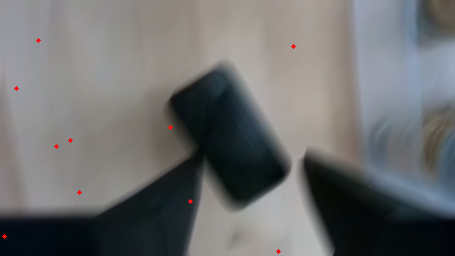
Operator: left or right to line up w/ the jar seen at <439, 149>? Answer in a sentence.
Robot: For the jar seen at <439, 149>, it's right.
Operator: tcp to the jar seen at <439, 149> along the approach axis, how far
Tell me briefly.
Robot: Around 23 mm to go.
